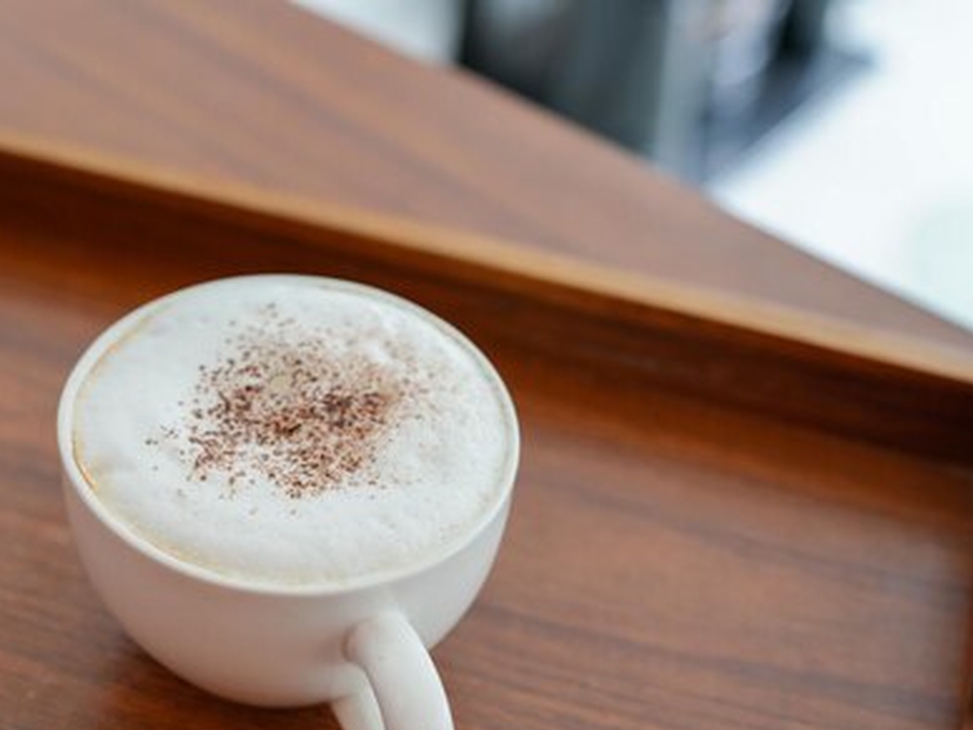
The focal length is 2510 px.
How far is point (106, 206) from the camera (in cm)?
70.9
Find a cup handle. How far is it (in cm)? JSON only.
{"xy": [397, 711], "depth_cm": 52.2}
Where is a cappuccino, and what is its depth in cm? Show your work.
Location: (292, 432)
Edges: (76, 417), (512, 447)
Apparent size = √((512 - 76)² + (447 - 417)²) = 437 px
Actual size ≈ 9.8 cm
Depth = focal length · actual size / apparent size = 2510 · 9.8 / 437 = 56.3 cm
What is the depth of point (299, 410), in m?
0.567
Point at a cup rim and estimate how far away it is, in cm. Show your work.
Location: (279, 585)
Edges: (58, 430), (515, 475)
Apparent size = √((515 - 58)² + (475 - 430)²) = 459 px
Actual size ≈ 10.0 cm
Depth = focal length · actual size / apparent size = 2510 · 10.0 / 459 = 54.7 cm
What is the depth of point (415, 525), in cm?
54.1
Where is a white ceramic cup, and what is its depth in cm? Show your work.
Location: (299, 623)
Edges: (63, 477), (445, 698)
Apparent size = √((445 - 63)² + (698 - 477)²) = 441 px
Actual size ≈ 9.5 cm
Depth = focal length · actual size / apparent size = 2510 · 9.5 / 441 = 54.1 cm
